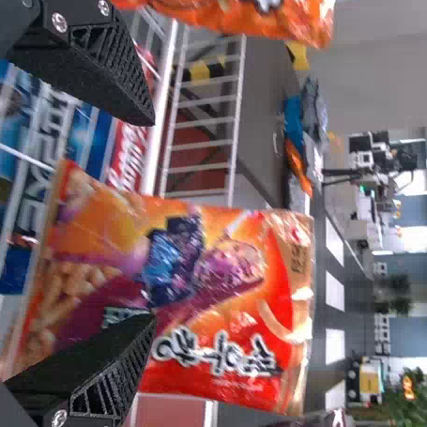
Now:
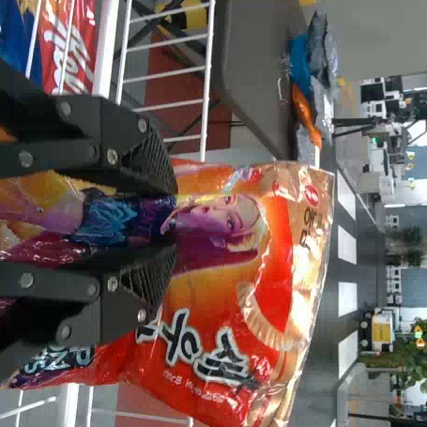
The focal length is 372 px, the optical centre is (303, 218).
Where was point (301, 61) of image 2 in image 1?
[294, 118]
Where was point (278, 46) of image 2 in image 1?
[273, 105]
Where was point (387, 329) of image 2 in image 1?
[375, 380]
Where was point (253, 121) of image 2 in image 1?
[251, 171]
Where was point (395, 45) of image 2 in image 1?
[379, 105]
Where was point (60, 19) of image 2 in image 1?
hidden
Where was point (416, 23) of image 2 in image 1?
[398, 87]
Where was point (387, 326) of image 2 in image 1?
[375, 375]
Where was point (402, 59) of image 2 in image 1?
[386, 117]
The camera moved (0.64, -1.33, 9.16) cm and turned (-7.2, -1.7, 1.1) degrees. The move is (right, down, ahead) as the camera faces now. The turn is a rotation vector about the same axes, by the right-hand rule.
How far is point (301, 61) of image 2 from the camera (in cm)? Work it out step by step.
In image 1: (294, 118)
Lens distortion: small
Without the rotation = (294, 118) rotated by (7.2, 1.7, -1.1) degrees = (302, 66)
Shift in y = 66 - 61 = 5 px, too small to triangulate
Depth by eye ≈ 131.8 cm
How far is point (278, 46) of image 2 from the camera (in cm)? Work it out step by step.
In image 1: (273, 105)
Lens distortion: small
Without the rotation = (273, 105) rotated by (7.2, 1.7, -1.1) degrees = (280, 52)
Shift in y = 52 - 46 = 6 px, too small to triangulate
Depth by eye ≈ 123.7 cm
